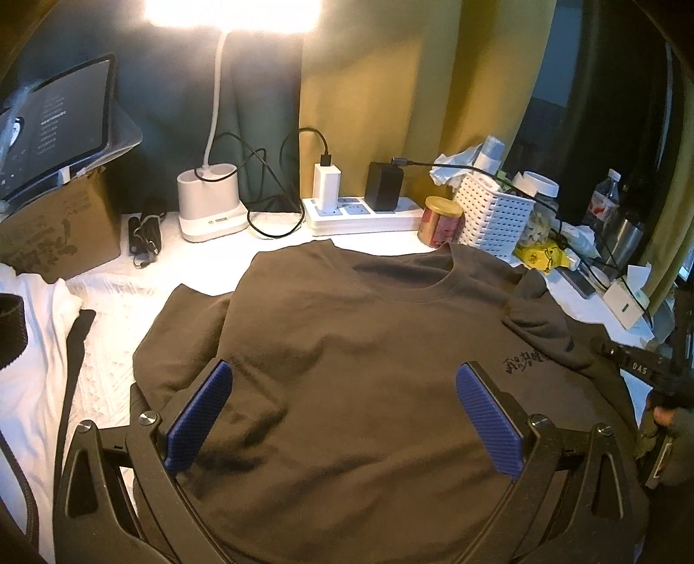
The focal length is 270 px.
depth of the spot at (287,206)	39.0 centimetres.
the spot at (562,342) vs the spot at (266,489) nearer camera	The spot at (266,489).
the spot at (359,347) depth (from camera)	22.1 centimetres.
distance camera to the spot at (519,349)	23.7 centimetres.
